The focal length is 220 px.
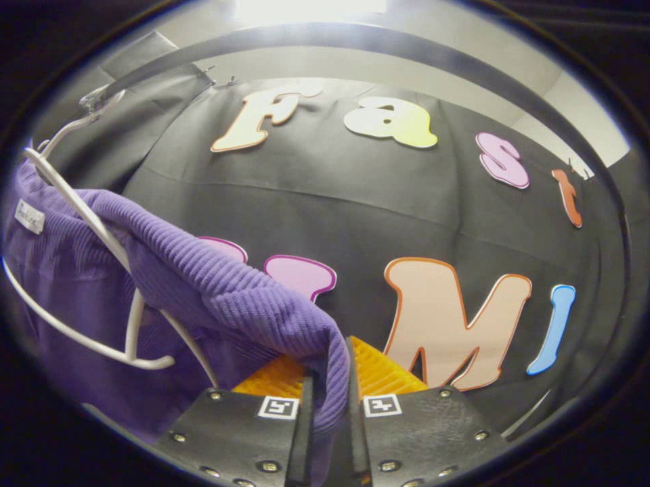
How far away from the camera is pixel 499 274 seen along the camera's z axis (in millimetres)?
315

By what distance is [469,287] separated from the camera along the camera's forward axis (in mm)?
313

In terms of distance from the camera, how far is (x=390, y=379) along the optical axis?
8.0cm

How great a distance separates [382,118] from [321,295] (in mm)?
530

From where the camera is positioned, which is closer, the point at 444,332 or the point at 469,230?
the point at 444,332

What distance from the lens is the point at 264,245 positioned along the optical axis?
1.233 ft

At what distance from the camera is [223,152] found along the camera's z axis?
1.529 ft

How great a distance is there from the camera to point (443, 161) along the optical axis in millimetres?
419

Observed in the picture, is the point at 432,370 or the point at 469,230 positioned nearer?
the point at 432,370

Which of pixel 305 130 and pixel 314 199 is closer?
pixel 314 199

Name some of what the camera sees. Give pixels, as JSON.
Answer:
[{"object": "garment", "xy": [220, 291]}, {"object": "hanger", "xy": [98, 230]}]

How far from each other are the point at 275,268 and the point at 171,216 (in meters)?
0.308

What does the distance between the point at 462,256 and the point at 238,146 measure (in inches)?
22.39

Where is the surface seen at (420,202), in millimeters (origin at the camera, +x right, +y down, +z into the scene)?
(178, -88, 373)

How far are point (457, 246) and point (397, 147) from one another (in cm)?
28.6

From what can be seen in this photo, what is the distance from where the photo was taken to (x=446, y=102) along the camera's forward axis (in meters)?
0.547

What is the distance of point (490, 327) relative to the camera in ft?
0.933

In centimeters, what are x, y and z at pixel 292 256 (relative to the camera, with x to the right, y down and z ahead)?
(-5.4, 2.5, 35.6)
